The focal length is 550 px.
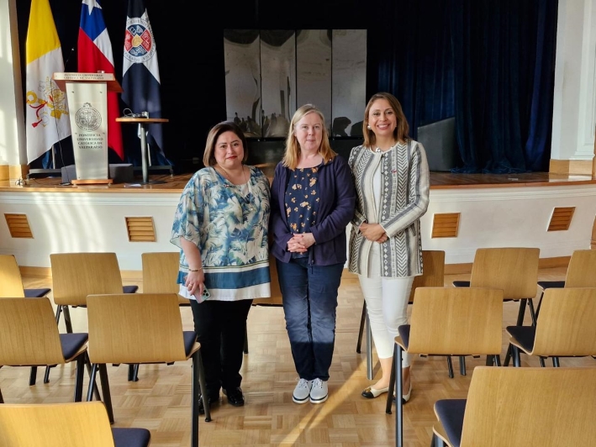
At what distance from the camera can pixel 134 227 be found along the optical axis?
16.9 ft

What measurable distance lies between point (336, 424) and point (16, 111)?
5453 millimetres

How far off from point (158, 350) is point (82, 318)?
2.25 m

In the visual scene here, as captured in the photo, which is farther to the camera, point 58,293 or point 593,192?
point 593,192

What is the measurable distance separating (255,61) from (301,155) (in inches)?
269

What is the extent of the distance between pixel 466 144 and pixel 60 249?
5.63 m

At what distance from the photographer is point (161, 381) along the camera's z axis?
3031 millimetres

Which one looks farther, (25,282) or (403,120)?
(25,282)

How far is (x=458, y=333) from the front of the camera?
85.7 inches

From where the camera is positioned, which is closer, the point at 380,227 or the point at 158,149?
the point at 380,227

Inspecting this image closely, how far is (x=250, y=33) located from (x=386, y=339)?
7219 millimetres

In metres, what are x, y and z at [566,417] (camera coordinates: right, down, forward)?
(0.68, 0.49, 1.38)

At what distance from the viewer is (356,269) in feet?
8.82

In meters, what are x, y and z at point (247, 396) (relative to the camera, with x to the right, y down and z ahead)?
(-0.26, 0.89, 2.82)

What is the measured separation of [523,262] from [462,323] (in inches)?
36.3

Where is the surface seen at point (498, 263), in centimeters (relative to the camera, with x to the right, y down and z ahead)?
(105, 21, 288)

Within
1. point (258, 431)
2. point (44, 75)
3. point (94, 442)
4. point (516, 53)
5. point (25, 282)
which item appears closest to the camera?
point (94, 442)

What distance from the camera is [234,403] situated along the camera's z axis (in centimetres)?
270

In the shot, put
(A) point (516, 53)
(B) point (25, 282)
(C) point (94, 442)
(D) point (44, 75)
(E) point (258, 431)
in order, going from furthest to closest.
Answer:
(A) point (516, 53) > (D) point (44, 75) > (B) point (25, 282) > (E) point (258, 431) > (C) point (94, 442)

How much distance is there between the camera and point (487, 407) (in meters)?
1.39

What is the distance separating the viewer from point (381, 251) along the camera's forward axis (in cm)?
258

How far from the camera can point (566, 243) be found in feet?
17.8

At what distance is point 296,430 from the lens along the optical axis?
8.11ft
